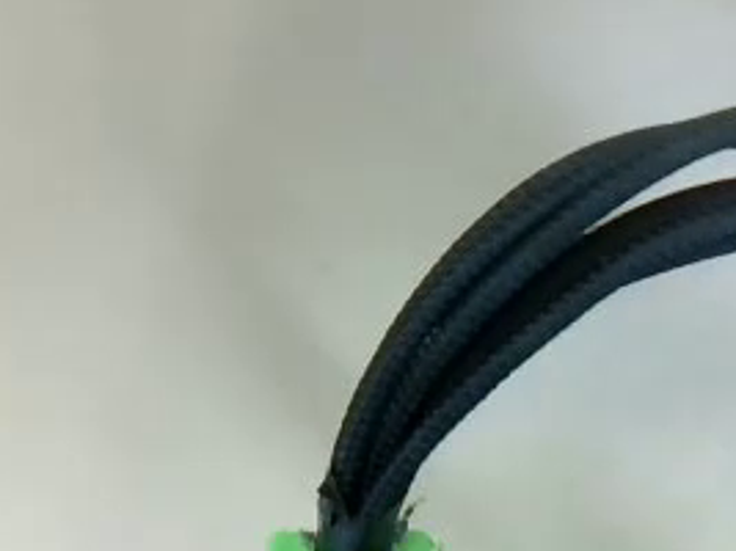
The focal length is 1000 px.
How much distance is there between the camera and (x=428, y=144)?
0.703 ft

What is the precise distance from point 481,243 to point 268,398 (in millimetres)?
123

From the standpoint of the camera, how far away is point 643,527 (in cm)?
24.9

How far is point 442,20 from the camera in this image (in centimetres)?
20.4

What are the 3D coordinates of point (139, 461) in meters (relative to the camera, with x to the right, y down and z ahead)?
(-0.059, 0.048, 0.250)

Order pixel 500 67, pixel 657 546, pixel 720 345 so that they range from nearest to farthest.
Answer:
pixel 500 67 → pixel 720 345 → pixel 657 546

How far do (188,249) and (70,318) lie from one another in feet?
0.120

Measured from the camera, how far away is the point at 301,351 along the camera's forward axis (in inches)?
9.28

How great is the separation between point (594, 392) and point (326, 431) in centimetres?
6.6

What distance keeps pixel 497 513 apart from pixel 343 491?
4.88 inches

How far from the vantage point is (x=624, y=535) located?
25.1 cm

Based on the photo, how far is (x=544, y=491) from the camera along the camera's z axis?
247 mm

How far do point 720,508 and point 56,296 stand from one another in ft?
0.585

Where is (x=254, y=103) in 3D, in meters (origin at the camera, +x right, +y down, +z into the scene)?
(-0.024, -0.037, 0.213)

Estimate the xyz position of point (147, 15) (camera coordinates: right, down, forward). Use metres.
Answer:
(-0.047, -0.056, 0.206)

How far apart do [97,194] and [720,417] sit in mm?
160

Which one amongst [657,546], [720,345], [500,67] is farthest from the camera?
[657,546]

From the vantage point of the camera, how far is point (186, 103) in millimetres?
214

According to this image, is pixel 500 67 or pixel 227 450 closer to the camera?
pixel 500 67

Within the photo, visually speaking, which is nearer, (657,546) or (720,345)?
(720,345)

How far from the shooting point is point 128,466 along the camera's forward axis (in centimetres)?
25.2

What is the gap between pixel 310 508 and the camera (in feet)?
0.830
